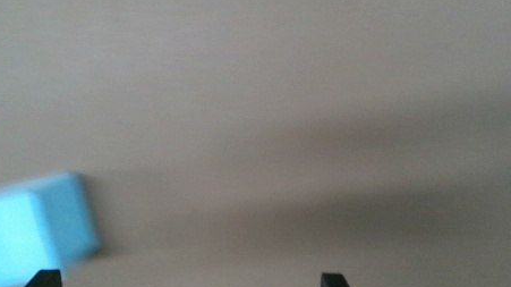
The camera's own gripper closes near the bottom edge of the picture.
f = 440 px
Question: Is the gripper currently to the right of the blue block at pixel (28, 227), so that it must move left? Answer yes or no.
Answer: Yes

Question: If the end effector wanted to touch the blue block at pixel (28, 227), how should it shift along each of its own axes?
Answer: Left by 11.4 cm, down by 2.2 cm, forward by 11.8 cm

